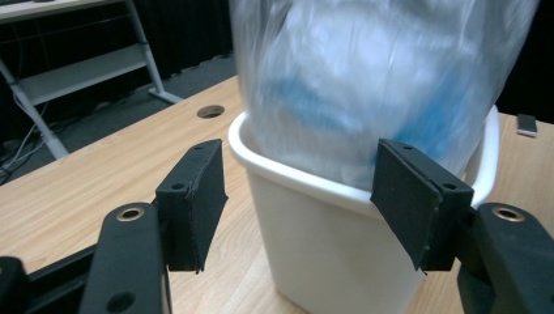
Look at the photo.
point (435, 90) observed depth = 12 centimetres
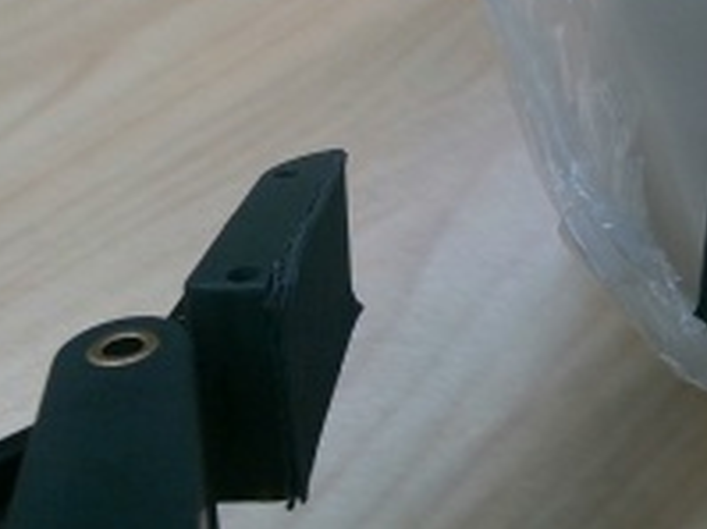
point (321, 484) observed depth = 15 centimetres
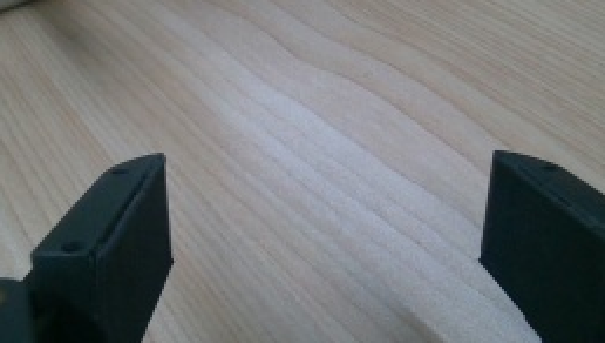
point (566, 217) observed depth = 7 centimetres
